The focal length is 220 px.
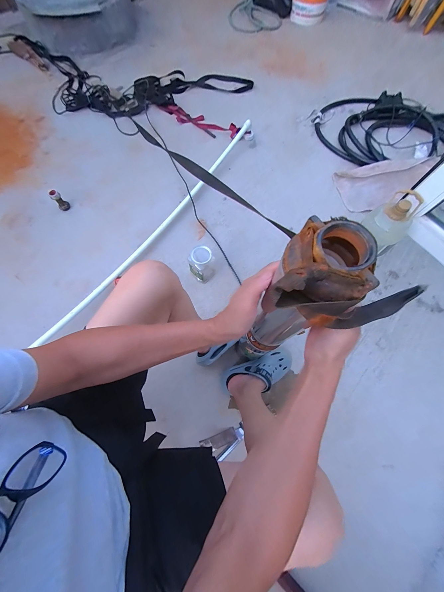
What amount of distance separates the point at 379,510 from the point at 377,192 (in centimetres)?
127.0

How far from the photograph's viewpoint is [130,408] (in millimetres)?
470

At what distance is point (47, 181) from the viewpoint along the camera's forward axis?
1036 mm

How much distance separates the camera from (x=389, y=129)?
48.46 inches

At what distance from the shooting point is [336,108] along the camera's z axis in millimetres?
1288

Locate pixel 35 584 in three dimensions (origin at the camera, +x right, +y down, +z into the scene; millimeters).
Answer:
(-140, 217, 166)

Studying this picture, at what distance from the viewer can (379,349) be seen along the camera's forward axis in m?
0.845

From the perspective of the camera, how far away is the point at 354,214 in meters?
1.060

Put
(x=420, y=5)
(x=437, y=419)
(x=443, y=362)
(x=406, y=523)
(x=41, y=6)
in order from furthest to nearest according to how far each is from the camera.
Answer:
1. (x=420, y=5)
2. (x=41, y=6)
3. (x=443, y=362)
4. (x=437, y=419)
5. (x=406, y=523)

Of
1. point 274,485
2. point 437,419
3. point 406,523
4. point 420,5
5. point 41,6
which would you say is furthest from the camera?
point 420,5

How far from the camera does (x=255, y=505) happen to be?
0.251 metres

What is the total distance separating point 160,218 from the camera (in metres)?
1.026

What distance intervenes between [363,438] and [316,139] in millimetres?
1424

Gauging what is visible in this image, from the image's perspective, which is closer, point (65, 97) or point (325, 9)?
point (65, 97)

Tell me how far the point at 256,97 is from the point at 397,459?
1825mm

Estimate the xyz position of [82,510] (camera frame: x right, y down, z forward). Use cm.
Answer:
(-15.0, 23.2, 23.9)

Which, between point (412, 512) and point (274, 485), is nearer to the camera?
point (274, 485)

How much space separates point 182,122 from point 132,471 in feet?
4.946

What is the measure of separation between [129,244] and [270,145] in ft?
2.955

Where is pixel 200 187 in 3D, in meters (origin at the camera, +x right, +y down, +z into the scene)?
(-0.101, -0.511, 1.042)

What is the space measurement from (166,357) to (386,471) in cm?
86.8

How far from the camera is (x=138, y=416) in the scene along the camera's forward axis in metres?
0.475
